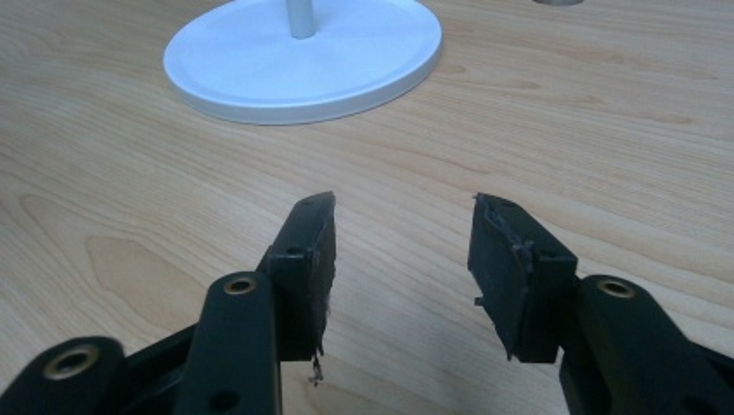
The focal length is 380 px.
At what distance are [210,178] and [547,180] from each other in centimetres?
17.4

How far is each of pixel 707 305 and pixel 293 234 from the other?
0.16 m

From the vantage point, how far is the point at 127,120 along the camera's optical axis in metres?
0.24

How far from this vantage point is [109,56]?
304mm

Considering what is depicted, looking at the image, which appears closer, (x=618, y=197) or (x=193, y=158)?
(x=618, y=197)

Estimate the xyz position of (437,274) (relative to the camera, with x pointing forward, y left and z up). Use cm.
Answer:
(15.5, -2.9, -2.8)

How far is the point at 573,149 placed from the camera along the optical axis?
201mm

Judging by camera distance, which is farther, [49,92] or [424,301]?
[49,92]

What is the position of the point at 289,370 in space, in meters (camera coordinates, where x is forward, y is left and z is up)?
(0.131, 0.027, -0.057)

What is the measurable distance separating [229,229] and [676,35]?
343 millimetres

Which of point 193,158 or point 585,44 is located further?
point 585,44

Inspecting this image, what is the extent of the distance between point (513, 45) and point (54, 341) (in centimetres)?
31.9

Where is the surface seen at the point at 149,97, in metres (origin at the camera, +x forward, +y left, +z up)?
(0.258, 0.150, 0.076)

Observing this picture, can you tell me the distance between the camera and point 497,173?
0.629 ft

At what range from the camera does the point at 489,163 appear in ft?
0.65

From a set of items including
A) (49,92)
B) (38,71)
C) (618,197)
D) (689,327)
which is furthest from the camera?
(38,71)

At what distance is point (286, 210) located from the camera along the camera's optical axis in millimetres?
182

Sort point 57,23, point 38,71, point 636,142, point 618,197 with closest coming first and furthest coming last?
1. point 618,197
2. point 636,142
3. point 38,71
4. point 57,23

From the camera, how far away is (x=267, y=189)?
7.58 inches

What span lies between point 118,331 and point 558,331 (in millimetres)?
153

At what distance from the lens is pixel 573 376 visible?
2.66 inches

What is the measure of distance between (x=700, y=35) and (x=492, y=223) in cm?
31.8

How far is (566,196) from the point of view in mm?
179
